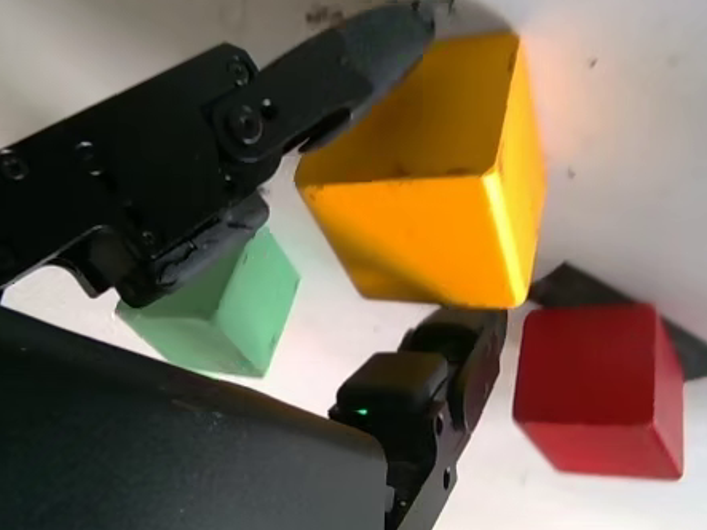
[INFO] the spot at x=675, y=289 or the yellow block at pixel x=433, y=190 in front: yellow block at pixel x=433, y=190
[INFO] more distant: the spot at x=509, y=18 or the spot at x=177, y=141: spot at x=509, y=18
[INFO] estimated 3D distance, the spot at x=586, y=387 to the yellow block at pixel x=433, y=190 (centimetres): 11.5
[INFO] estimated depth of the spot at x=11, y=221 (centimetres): 7.3
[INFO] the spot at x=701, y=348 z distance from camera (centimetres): 23.6
